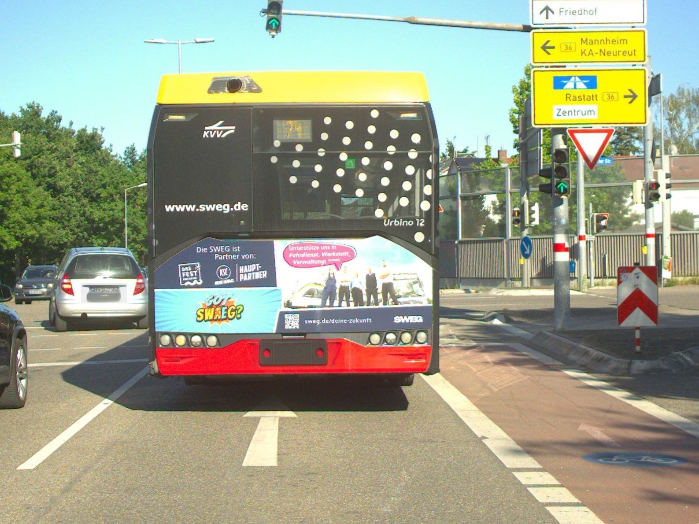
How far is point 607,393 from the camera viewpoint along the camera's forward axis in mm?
15615

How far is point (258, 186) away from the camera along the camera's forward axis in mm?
12730

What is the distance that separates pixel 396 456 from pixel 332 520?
246cm

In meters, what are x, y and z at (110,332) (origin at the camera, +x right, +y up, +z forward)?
(-4.34, -1.28, 27.43)

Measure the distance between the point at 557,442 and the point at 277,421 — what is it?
8.40ft

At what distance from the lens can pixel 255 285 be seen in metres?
12.8

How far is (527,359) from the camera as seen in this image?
20178 mm

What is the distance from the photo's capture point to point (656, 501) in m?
9.23

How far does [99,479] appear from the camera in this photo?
9822 millimetres

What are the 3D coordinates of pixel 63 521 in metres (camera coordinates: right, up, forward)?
(-1.60, -1.44, 8.43)

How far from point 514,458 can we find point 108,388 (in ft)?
21.3

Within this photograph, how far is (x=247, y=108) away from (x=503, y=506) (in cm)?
494

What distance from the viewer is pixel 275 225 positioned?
12.7 m

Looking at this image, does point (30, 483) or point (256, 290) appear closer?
point (30, 483)

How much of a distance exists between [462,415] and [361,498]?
443 cm

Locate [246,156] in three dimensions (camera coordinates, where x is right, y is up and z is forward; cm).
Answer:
(-87, 89, 1272)

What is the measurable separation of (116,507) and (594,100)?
1860 centimetres

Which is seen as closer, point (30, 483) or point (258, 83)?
point (30, 483)

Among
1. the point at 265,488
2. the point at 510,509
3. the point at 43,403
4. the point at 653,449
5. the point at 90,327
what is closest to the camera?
the point at 510,509

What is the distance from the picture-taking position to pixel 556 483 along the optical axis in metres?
9.80

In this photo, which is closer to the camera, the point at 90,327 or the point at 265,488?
the point at 265,488

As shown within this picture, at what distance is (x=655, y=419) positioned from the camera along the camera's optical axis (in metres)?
13.4

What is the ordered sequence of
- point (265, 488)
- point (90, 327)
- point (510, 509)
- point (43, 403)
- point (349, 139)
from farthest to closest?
point (90, 327), point (43, 403), point (349, 139), point (265, 488), point (510, 509)
